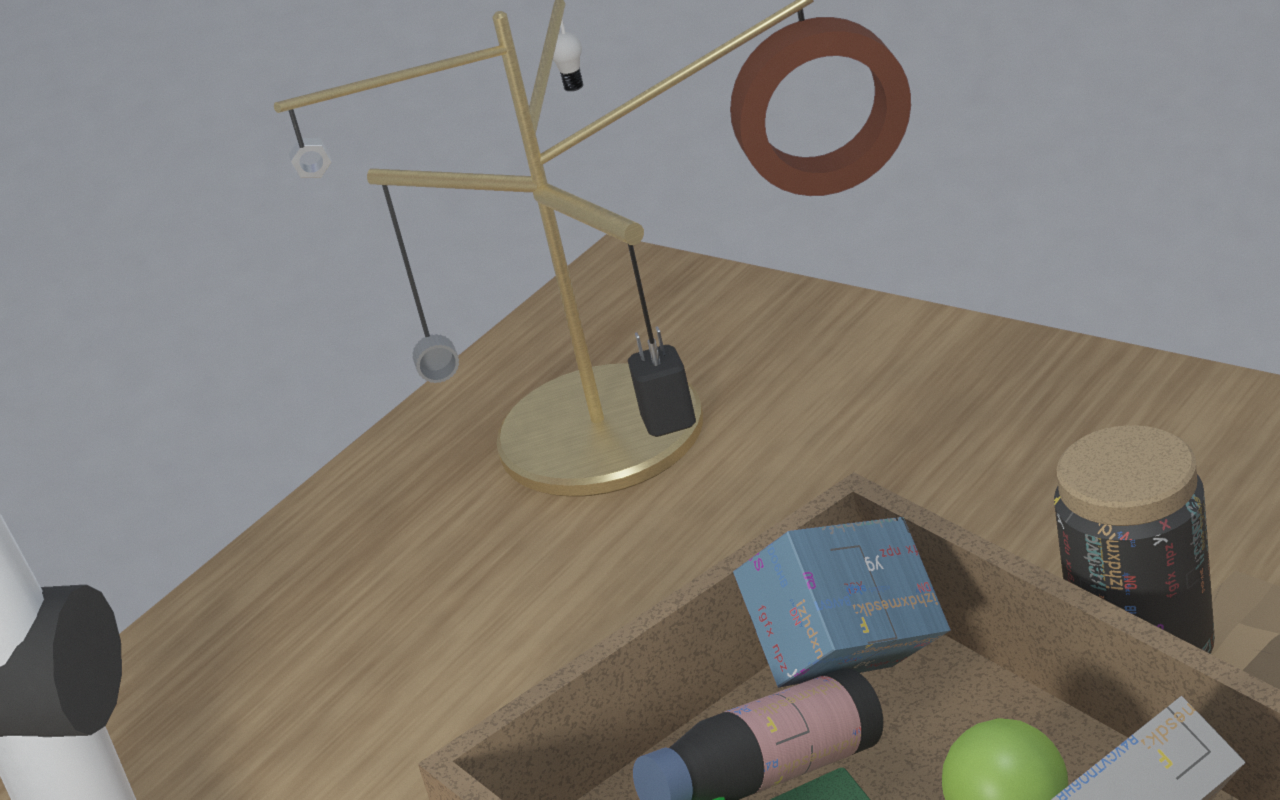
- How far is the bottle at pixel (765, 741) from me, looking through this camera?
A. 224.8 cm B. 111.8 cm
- B
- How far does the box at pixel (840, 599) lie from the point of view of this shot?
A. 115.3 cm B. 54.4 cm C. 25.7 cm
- A
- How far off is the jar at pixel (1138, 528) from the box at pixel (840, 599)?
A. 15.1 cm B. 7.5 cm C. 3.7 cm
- A
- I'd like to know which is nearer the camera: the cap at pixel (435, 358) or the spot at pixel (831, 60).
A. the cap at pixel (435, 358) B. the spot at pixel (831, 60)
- A
